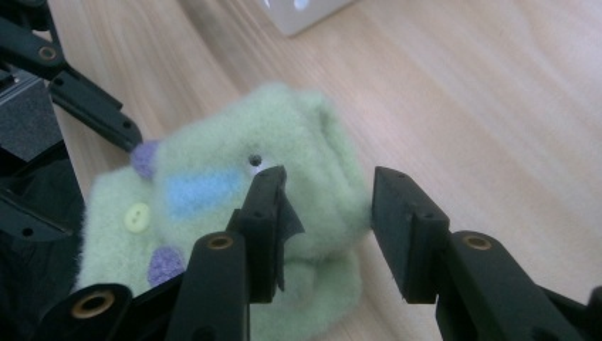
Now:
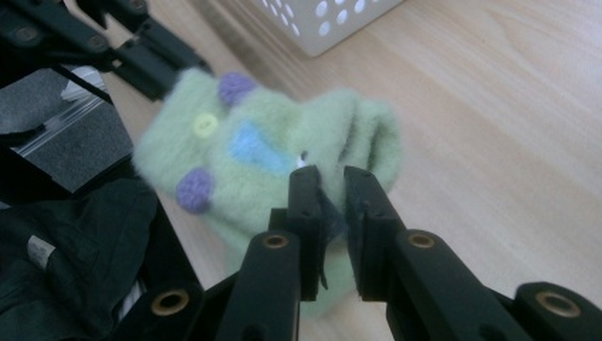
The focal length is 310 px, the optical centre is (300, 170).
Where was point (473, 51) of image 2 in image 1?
[487, 46]
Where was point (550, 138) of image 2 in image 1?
[570, 172]
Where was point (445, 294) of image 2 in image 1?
on the gripper
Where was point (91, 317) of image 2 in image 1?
[20, 323]
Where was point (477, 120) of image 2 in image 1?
[482, 138]
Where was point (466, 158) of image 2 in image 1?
[463, 188]
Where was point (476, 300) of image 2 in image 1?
on the gripper
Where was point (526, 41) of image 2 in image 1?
[554, 39]
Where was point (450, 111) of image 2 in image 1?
[450, 124]
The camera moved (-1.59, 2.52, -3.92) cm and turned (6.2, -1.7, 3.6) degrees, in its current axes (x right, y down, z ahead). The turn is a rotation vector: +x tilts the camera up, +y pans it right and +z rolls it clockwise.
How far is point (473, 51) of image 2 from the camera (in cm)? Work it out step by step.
In image 1: (487, 46)
Lens distortion: small
Without the rotation = (487, 46) rotated by (-6.2, 1.7, -3.6) degrees = (485, 70)
Disparity in y = 70 - 51 = 19 px
Pixels from centre = 70 - 170 = -100 px
Depth = (focal length * move down - pixels from centre * move ahead) / disparity = (310 * 2.52 - (-100) * (-3.92)) / 19 = (781.2 - 392) / 19 = 389.2 / 19 = 20.5 cm
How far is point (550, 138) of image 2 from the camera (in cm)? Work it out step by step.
In image 1: (570, 172)
Lens distortion: small
Without the rotation = (570, 172) rotated by (-6.2, 1.7, -3.6) degrees = (588, 188)
Disparity in y = 188 - 138 = 50 px
Pixels from centre = 188 - 170 = 18 px
Depth = (focal length * move down - pixels from centre * move ahead) / disparity = (310 * 2.52 - 18 * (-3.92)) / 50 = (781.2 - (-70.56)) / 50 = 851.76 / 50 = 17.0 cm
